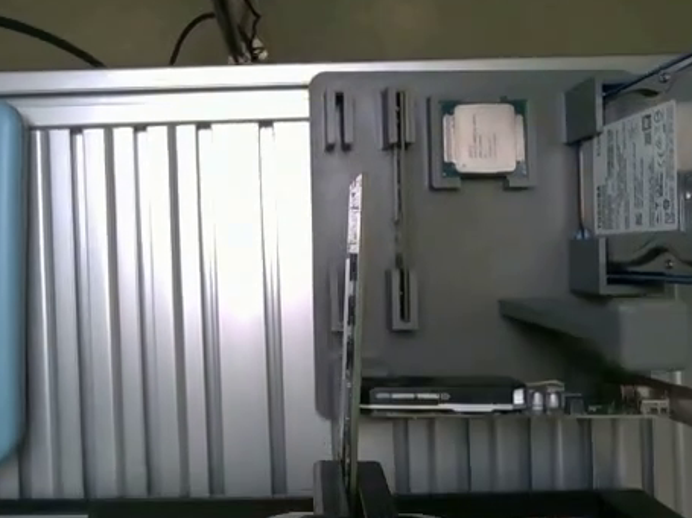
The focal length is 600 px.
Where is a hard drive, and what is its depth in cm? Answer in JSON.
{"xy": [682, 164], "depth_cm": 27.6}
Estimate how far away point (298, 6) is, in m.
1.24
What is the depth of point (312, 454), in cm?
37.9
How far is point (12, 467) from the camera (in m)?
0.37
